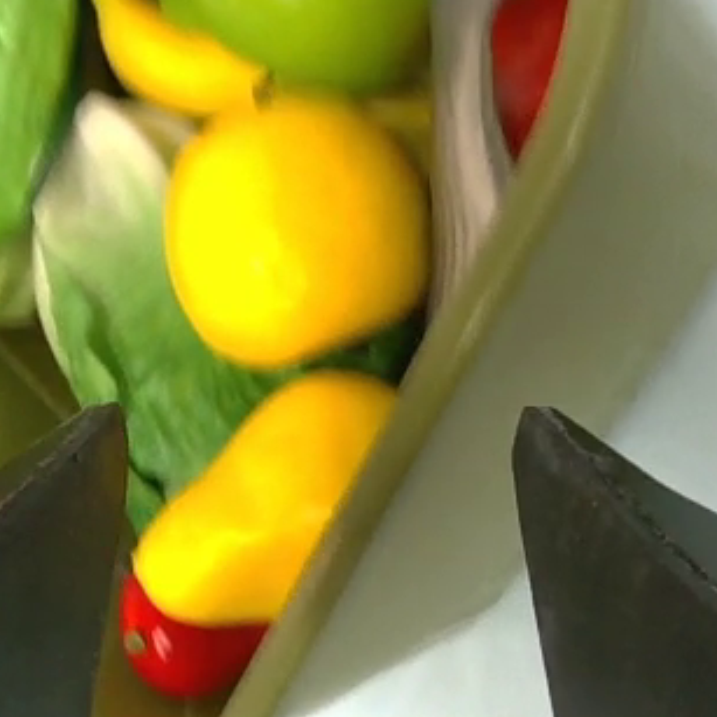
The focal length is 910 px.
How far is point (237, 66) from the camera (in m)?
0.302
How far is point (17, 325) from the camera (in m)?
0.426
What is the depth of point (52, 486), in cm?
10.9
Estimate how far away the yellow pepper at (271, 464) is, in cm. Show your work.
Actual size ~ 8.3 cm
Opposite edges: (186, 619), (323, 372)
Apparent size = sqrt((323 - 186)**2 + (619 - 372)**2) = 282 px
Depth = focal length * actual size / apparent size = 910 * 8.3 / 282 = 26.8 cm
